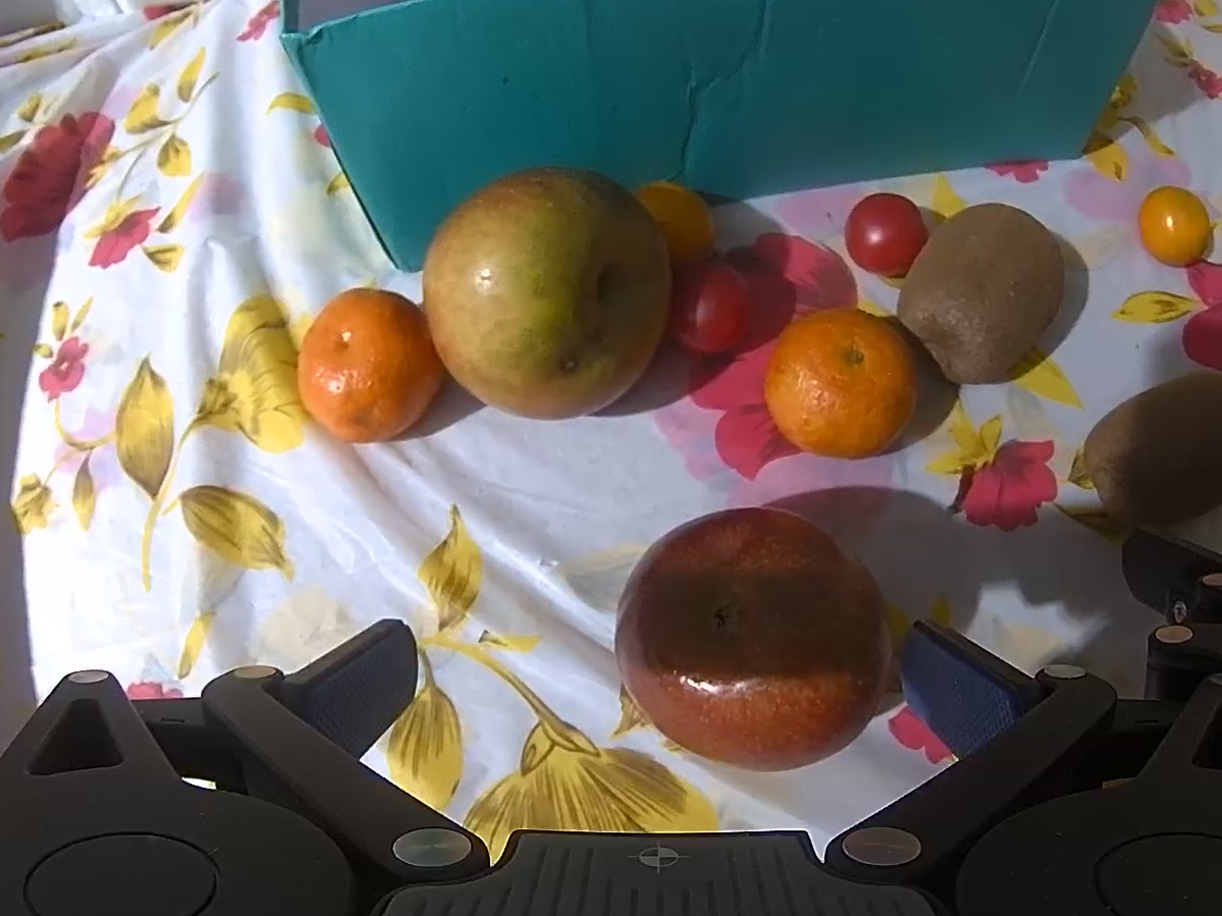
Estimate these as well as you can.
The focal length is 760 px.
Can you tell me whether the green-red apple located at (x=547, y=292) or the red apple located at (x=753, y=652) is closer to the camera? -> The red apple
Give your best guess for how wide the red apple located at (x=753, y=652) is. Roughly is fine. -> 63 millimetres
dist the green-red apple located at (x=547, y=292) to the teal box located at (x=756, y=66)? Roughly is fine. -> 95 millimetres
